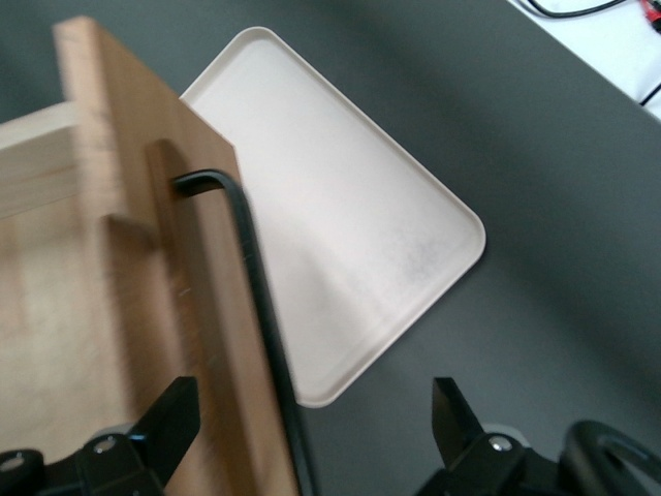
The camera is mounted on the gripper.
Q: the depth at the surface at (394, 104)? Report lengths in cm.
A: ~45.1 cm.
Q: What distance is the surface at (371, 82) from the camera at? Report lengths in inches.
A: ~18.0 in.
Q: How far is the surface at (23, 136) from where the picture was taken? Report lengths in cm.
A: ~20.6 cm.
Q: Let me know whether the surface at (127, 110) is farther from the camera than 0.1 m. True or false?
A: True.
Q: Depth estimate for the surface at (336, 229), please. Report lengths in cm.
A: ~45.1 cm.
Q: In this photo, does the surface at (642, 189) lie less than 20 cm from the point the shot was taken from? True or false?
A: False.
